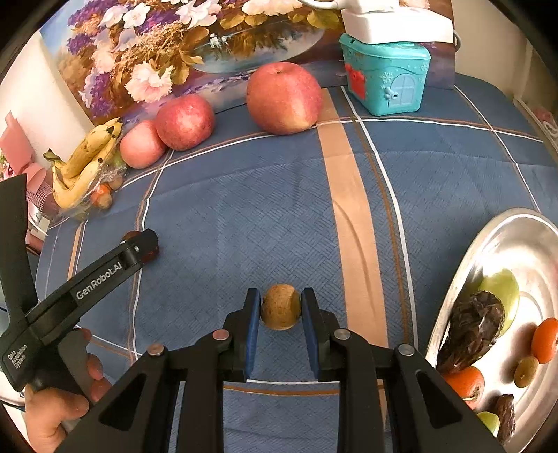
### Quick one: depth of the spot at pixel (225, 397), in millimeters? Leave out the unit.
119

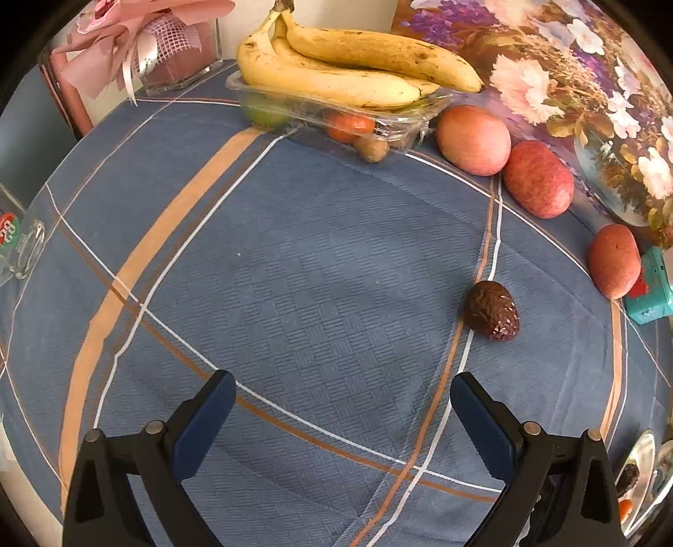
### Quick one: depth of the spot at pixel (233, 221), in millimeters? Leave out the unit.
160

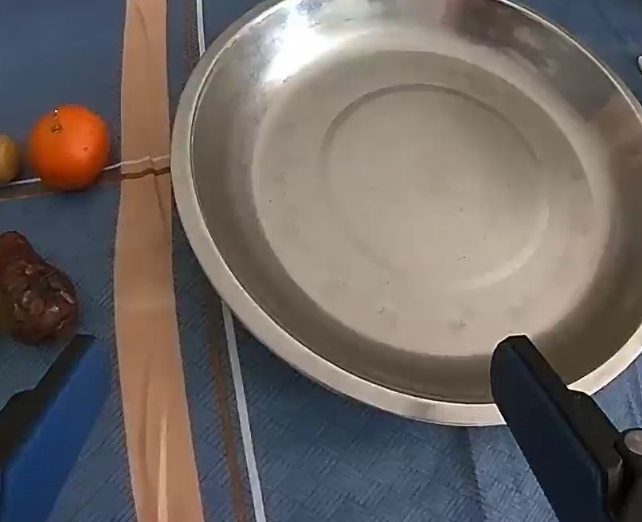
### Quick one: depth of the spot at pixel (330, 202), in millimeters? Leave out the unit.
209

